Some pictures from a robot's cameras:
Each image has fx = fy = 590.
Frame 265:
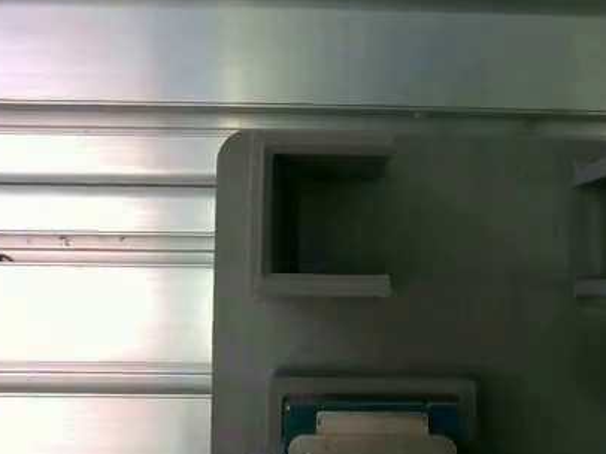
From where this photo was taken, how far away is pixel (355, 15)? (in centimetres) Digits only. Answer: 18.6
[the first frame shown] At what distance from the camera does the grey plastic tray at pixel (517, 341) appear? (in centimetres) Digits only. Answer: 17.1
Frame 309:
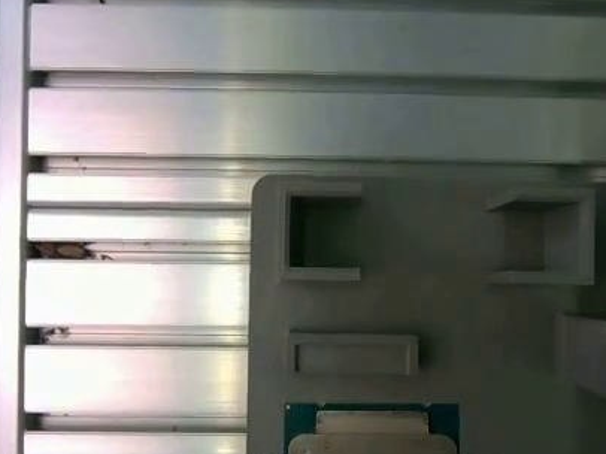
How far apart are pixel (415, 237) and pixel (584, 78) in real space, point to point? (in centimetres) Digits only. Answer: 11.2
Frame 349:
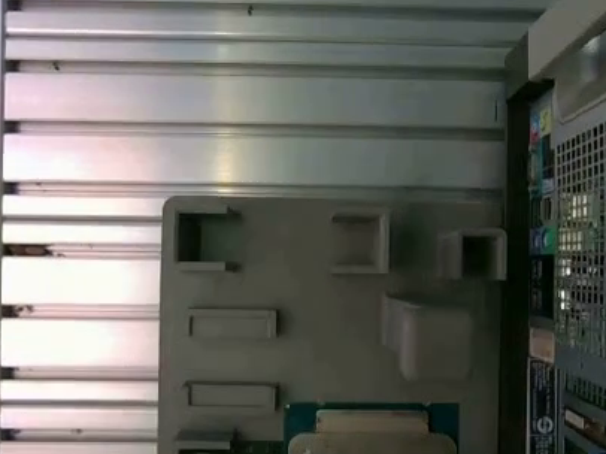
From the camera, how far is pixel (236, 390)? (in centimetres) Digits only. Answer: 36.1
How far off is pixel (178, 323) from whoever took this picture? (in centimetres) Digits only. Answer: 37.4
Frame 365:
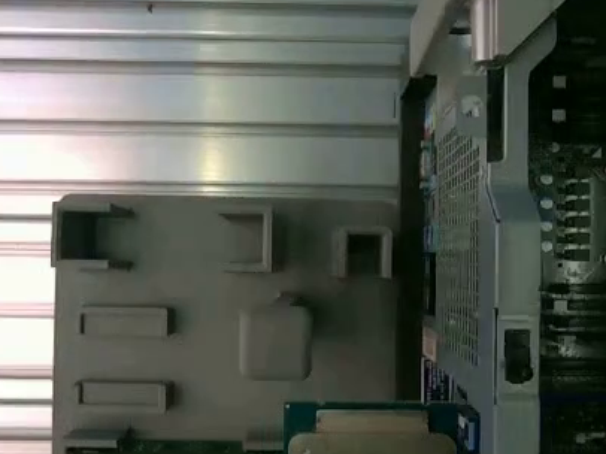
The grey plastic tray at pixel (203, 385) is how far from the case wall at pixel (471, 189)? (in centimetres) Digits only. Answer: 21.5
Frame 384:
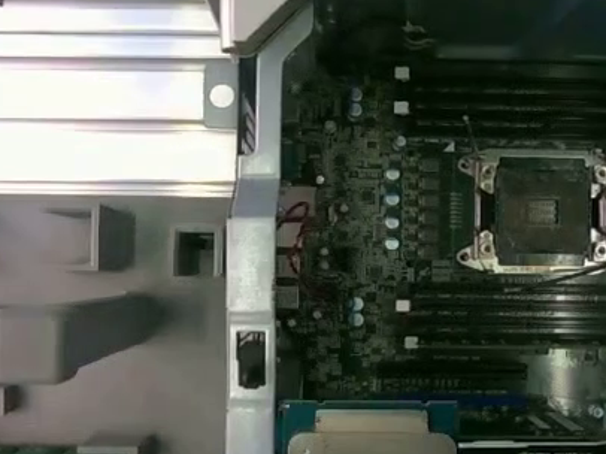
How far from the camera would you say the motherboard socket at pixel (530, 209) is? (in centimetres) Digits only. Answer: 35.0
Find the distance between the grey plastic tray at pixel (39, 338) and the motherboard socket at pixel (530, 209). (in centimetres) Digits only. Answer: 27.3
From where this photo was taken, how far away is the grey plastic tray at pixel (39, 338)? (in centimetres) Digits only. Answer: 23.1
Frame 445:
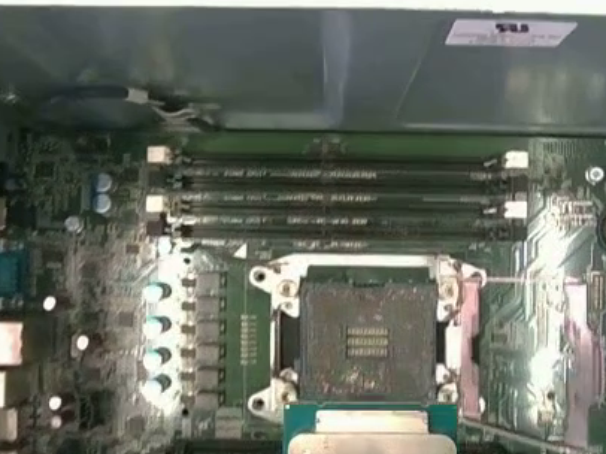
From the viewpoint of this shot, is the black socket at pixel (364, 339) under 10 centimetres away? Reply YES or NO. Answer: NO
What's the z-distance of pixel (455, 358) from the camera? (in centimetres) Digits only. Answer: 24.6
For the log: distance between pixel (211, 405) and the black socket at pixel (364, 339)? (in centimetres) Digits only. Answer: 7.2
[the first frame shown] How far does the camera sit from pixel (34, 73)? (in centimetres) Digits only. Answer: 18.8
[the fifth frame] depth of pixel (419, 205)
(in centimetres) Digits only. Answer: 35.2
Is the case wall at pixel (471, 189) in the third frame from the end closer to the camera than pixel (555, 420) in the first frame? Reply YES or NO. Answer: NO
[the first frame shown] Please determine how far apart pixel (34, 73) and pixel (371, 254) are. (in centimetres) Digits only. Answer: 11.7
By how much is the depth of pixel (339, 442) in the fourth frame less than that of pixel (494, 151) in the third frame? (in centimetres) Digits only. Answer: 24.2
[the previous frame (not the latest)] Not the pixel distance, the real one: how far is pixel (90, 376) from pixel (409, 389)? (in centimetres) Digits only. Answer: 19.7
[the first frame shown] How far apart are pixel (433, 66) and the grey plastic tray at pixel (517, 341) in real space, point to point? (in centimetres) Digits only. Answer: 8.8
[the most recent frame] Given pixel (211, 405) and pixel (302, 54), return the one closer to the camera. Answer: pixel (302, 54)
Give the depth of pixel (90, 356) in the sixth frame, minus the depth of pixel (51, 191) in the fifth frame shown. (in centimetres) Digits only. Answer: -12.0
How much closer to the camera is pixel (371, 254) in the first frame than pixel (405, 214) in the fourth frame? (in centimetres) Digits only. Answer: 19.2
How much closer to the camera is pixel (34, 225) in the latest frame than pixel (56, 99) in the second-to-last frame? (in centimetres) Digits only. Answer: 11.9
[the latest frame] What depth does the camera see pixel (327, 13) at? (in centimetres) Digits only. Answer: 11.6
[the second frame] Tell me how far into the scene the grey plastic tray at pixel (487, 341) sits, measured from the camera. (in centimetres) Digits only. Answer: 26.3
